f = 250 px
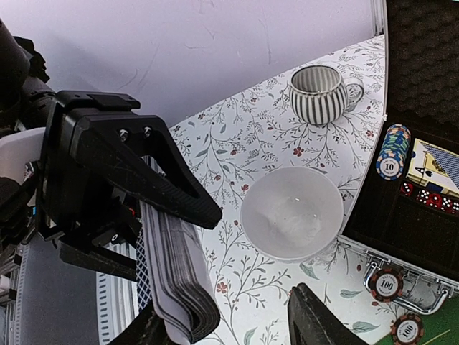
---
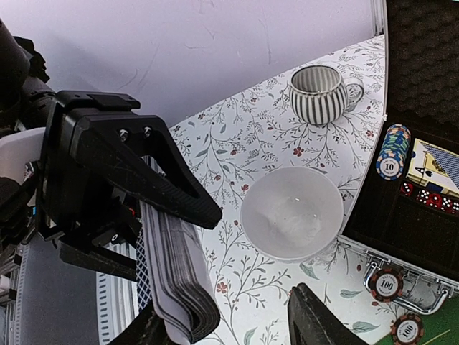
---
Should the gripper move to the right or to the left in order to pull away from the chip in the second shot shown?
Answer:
left
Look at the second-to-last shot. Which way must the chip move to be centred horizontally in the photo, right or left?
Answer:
left
